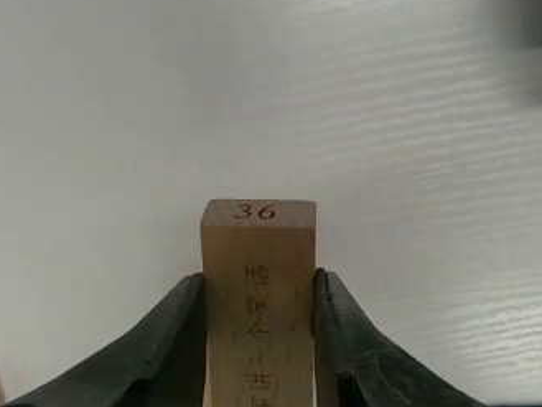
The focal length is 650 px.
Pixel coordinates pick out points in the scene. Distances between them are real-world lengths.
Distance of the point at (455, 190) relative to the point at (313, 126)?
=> ~5.5 centimeters
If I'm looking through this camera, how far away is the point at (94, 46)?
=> Estimated at 23.5 centimeters.
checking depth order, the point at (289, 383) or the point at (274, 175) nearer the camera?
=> Should be the point at (289, 383).
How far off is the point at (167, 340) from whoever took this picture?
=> About 10.1 centimeters from the camera.
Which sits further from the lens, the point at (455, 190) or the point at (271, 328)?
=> My answer is the point at (455, 190).
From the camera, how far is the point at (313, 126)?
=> About 23.1 centimeters from the camera.
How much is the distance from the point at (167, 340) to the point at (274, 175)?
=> That's roughly 14.0 centimeters.
